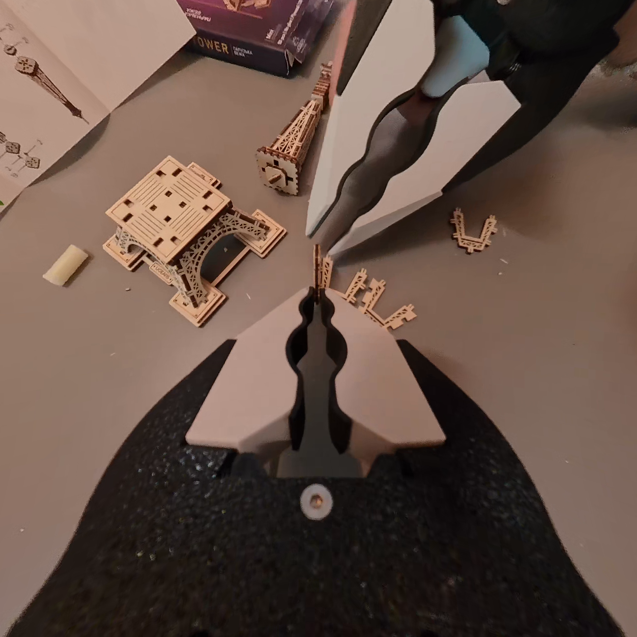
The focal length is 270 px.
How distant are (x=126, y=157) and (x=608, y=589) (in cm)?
38.5

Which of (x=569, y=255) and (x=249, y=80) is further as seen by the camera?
(x=249, y=80)

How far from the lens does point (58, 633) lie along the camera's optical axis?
0.121ft

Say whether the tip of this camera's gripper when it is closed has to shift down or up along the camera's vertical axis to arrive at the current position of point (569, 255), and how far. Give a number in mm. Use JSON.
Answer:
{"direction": "up", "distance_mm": 27}

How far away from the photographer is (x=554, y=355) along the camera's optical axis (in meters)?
0.164

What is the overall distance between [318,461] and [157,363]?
0.360 ft

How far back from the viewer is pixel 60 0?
0.534 feet

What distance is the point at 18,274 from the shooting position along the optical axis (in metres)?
0.168

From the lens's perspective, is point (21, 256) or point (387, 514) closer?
point (387, 514)

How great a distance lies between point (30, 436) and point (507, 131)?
0.282 metres

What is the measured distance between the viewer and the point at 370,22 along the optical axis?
103 mm

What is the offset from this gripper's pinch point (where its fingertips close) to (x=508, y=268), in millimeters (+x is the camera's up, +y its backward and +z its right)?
(18, -24, 125)

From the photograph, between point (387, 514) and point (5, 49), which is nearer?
point (387, 514)

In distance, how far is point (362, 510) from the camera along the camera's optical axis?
0.160 feet

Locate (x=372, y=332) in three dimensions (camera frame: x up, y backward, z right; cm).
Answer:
(-0.5, -10.1, 2.0)

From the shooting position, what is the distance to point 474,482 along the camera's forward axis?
57 mm

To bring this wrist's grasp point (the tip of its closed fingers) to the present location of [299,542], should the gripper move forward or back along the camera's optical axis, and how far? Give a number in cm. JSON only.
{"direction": "back", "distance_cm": 10.8}

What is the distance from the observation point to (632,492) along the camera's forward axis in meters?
0.148

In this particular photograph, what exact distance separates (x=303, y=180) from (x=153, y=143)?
0.112 meters

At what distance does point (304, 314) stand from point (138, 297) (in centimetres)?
11.8

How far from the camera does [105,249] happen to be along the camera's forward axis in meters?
0.169

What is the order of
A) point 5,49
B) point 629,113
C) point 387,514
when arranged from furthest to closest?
1. point 629,113
2. point 5,49
3. point 387,514

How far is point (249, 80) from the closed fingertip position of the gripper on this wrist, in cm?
18.6

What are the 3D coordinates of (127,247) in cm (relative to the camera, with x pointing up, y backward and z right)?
(4.3, -16.1, -11.5)

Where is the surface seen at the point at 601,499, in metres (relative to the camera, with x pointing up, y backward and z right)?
(-0.099, -0.147, 0.156)

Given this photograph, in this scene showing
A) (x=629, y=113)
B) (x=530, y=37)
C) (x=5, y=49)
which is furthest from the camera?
(x=629, y=113)

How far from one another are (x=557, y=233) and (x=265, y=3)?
0.887 ft
